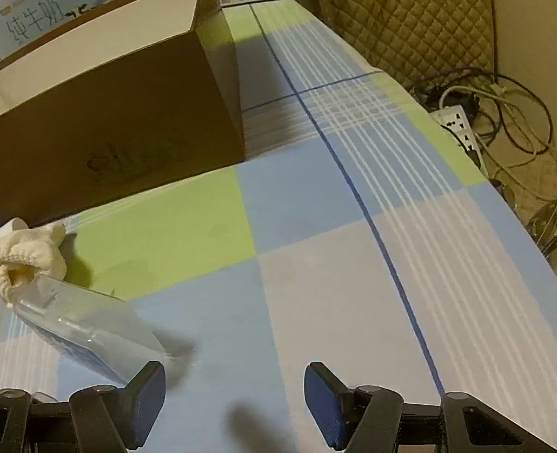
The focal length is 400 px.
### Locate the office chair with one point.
I can't see the office chair here.

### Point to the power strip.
(461,127)

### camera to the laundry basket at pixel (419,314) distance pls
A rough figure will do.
I don't see the laundry basket anywhere in the frame.

